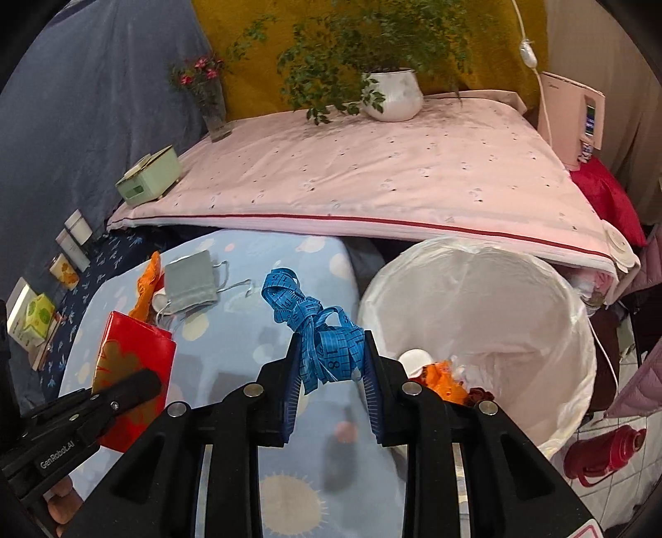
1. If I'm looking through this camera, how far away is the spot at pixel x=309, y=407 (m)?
0.204
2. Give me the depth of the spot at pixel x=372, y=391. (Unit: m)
0.087
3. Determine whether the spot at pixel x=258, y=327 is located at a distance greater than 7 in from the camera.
Yes
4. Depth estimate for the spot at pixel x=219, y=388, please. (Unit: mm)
233
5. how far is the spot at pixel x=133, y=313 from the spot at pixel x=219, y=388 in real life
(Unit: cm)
16.2
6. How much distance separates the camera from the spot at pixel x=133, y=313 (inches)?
10.3
